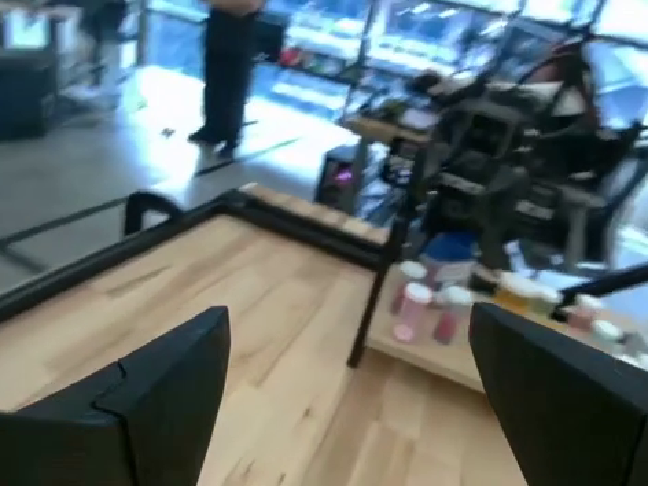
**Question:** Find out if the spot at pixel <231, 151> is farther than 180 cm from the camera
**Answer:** yes

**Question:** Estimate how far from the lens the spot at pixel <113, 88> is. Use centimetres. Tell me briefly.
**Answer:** It's 408 cm away.

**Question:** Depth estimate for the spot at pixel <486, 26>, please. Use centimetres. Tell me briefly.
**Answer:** I'd estimate 358 cm.

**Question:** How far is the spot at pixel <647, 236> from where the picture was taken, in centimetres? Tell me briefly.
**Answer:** 372 cm, roughly.

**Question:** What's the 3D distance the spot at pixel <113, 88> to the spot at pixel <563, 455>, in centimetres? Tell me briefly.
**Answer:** The distance is about 472 cm.

